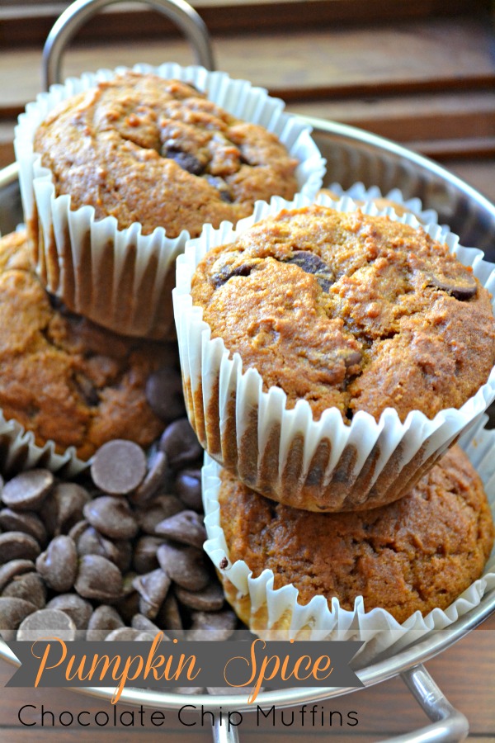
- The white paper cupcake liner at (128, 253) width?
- 7.0 centimeters
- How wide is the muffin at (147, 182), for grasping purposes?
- 6.8 centimeters
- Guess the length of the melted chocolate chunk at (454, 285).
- 1.0 centimeters
